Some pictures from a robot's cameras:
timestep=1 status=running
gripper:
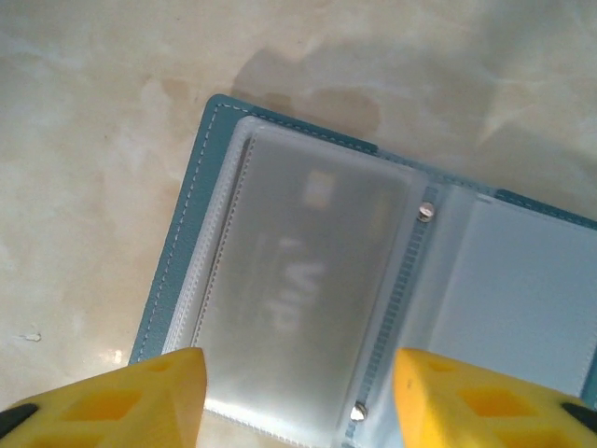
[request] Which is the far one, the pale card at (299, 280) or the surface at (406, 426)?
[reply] the pale card at (299, 280)
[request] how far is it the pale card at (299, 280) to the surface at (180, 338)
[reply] around 44 millimeters
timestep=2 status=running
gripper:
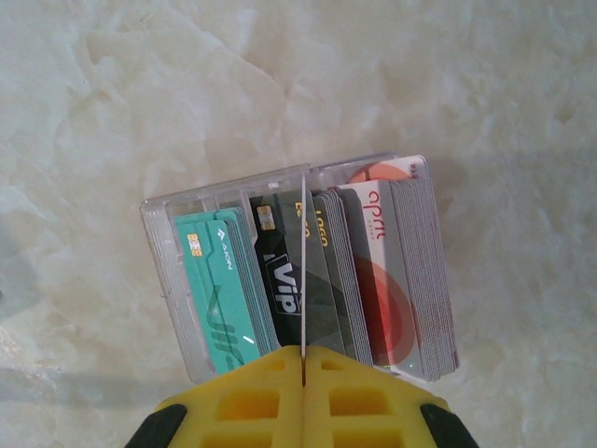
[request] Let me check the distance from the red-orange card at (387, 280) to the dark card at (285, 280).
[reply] around 44 millimeters
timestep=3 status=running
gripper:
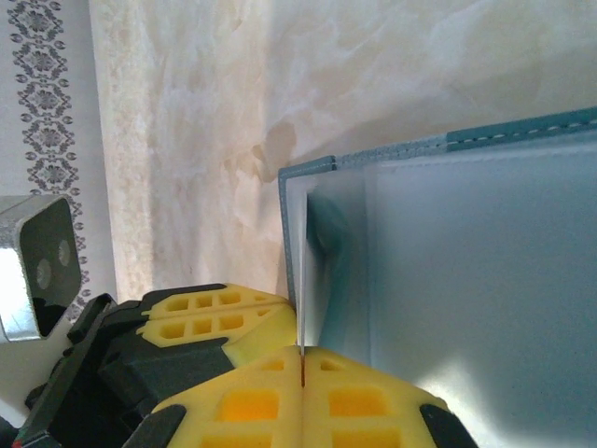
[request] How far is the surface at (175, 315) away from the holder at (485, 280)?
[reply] around 123 millimeters
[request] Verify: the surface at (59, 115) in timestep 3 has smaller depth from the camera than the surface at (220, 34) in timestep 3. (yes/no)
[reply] no
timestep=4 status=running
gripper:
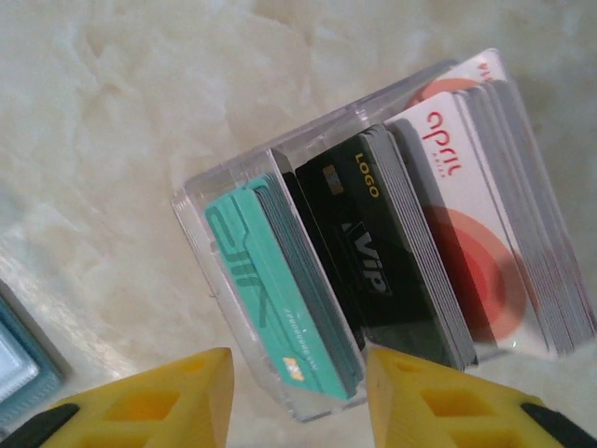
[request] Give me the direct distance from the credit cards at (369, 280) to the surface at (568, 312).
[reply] around 64 millimeters
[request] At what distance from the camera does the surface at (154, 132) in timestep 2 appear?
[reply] around 190 millimeters
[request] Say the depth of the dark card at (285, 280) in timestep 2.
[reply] around 163 millimeters
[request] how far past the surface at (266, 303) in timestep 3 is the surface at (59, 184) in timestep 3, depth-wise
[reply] around 442 millimeters
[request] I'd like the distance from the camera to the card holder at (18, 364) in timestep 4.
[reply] around 167 millimeters
